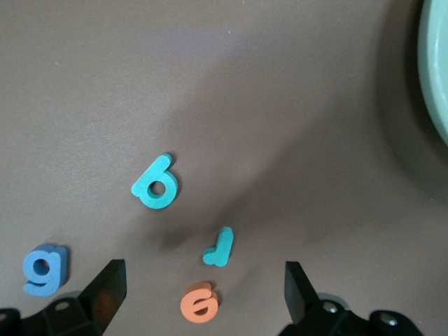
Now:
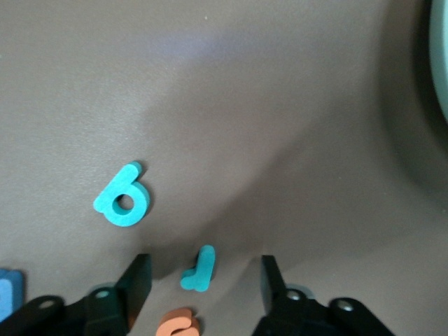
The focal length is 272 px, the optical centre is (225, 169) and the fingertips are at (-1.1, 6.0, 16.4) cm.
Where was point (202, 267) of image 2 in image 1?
[221, 246]
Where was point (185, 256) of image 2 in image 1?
[207, 236]
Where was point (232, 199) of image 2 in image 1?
[247, 186]
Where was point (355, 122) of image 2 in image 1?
[355, 122]
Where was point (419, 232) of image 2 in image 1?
[411, 218]
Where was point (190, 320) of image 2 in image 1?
[210, 291]
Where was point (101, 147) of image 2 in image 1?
[138, 140]
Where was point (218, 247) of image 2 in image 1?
[235, 228]
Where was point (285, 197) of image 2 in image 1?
[294, 186]
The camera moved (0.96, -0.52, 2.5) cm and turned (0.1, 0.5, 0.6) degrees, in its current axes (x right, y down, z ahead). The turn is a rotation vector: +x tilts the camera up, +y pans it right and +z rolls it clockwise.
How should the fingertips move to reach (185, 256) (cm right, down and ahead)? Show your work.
Match in image 1: (207, 236)
Lens distortion: small
Without the rotation = (207, 236) rotated by (-0.1, -0.5, -0.6) degrees = (205, 237)
Parallax in x = 205 − 185 = 20 px
Pixels from centre = 205 − 225 = -20 px
Depth = (focal length × move right − pixels from centre × move ahead) ÷ parallax = (272 × 0.96 − (-20) × 2.5) ÷ 20 = (261.12 − (-50)) ÷ 20 = 311.12 ÷ 20 = 15.6 cm
Right of the camera = (x − centre x) × depth ÷ focal length = (185 − 225) × 15.6 ÷ 272 = -2.3 cm
Down from the camera = (y − centre y) × depth ÷ focal length = (256 − 169) × 15.6 ÷ 272 = 5.0 cm
From the fingertips = (right, down, depth) − fingertips = (-2.3, 5.0, 15.6) − (-1.1, 6.0, 16.4) = (-1.2, -1.0, -0.8) cm
Between the fingers? maybe
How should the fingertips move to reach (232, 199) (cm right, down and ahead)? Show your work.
Match in image 1: (247, 186)
Lens distortion: small
Without the rotation = (247, 186) rotated by (-0.1, -0.5, -0.6) degrees = (245, 186)
Parallax in x = 245 − 232 = 13 px
Pixels from centre = 245 − 225 = 20 px
Depth = (focal length × move right − pixels from centre × move ahead) ÷ parallax = (272 × 0.96 − 20 × 2.5) ÷ 13 = (261.12 − 50) ÷ 13 = 211.12 ÷ 13 = 16.2 cm
Right of the camera = (x − centre x) × depth ÷ focal length = (232 − 225) × 16.2 ÷ 272 = 0.4 cm
Down from the camera = (y − centre y) × depth ÷ focal length = (199 − 169) × 16.2 ÷ 272 = 1.8 cm
From the fingertips = (right, down, depth) − fingertips = (0.4, 1.8, 16.2) − (-1.1, 6.0, 16.4) = (1.5, -4.2, -0.2) cm
Between the fingers? no
